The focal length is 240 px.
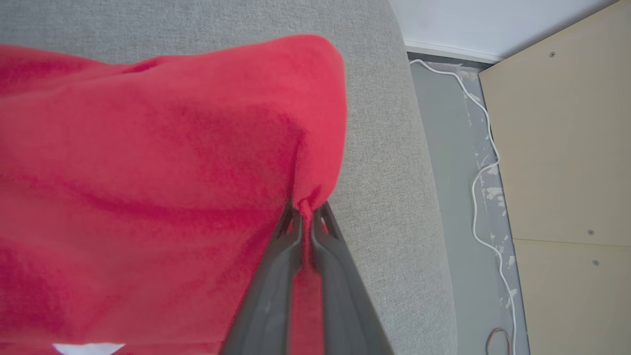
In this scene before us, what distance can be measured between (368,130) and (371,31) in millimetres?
123

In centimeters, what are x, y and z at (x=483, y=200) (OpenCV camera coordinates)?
(46.3, 6.8, 65.3)

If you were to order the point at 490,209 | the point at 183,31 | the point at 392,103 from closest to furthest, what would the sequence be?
the point at 183,31 < the point at 392,103 < the point at 490,209

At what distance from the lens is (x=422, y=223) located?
0.761ft

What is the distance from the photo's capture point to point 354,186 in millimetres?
213

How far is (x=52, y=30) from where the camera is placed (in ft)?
0.466

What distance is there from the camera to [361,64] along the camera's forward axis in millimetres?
247

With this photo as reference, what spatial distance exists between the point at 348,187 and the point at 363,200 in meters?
0.018

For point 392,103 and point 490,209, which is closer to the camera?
point 392,103

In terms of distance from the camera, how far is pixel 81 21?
0.493 feet

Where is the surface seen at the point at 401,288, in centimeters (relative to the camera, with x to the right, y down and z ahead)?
(6.9, 8.9, 19.0)

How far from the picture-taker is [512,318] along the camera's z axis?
63.3 centimetres

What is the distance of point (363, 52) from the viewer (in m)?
0.251

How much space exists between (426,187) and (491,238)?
558 millimetres

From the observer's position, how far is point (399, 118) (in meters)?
0.256

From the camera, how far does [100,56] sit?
0.492 feet

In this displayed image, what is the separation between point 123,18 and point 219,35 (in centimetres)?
6.4

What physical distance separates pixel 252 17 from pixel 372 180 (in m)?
0.176

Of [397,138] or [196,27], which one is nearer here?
[196,27]

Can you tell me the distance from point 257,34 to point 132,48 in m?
0.092

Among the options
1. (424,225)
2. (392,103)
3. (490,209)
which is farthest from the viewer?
(490,209)

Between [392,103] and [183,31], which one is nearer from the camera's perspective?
[183,31]

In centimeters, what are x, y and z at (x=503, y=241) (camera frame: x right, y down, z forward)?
(52.0, 17.9, 65.1)
